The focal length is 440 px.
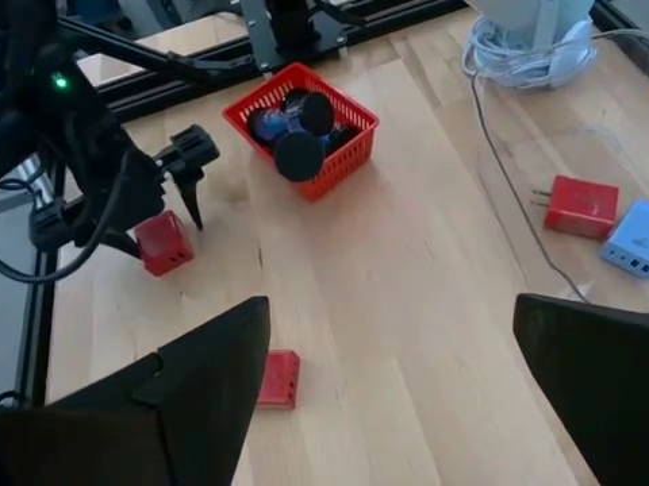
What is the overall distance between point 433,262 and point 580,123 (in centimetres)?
23.4

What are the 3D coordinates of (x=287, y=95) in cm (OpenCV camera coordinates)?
(-4.3, -17.6, 52.8)

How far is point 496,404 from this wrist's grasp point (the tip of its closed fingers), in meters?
0.29

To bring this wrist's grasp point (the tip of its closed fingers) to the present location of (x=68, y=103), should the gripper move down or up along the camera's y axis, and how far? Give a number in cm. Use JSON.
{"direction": "up", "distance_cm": 12.6}

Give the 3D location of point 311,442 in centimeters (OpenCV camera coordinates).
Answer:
(-1.0, 16.3, 36.1)

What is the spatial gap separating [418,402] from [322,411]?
81 mm

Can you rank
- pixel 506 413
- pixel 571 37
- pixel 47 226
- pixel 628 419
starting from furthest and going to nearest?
pixel 571 37
pixel 47 226
pixel 506 413
pixel 628 419

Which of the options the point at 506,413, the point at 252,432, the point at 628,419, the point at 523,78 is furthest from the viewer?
the point at 523,78

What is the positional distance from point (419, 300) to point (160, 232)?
27.4cm

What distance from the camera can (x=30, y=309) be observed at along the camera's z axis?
0.49 metres

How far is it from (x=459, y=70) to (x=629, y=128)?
20.6cm

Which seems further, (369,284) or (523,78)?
(523,78)

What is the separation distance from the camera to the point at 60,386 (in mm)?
440

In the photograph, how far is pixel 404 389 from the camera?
14.33 inches

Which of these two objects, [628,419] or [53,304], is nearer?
[628,419]

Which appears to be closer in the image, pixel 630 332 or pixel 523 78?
pixel 630 332

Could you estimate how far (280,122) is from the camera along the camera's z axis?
49.8 centimetres

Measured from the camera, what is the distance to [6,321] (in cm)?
48.9

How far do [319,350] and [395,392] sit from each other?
7.7 cm

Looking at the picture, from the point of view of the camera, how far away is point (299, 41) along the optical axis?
59.1 centimetres

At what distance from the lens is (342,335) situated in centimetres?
40.0

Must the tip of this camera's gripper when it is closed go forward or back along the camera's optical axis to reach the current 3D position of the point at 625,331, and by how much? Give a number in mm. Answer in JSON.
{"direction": "back", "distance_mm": 38}

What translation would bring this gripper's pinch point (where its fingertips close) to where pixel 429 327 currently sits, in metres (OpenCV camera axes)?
(0.075, 0.057, 0.277)

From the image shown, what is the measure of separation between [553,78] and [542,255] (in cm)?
21.6

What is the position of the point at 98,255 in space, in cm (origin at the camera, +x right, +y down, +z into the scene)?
(-25.4, 1.5, 51.4)

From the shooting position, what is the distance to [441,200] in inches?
17.66

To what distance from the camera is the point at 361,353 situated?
1.274ft
